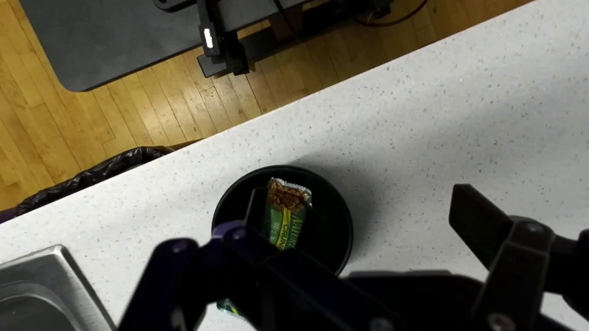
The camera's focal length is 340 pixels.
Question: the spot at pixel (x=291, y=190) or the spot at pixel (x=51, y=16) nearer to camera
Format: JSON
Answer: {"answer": "spot at pixel (x=291, y=190)"}

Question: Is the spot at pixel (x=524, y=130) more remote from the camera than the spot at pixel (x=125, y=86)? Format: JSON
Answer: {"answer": false}

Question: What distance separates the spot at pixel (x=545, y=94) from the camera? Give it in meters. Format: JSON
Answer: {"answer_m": 0.321}

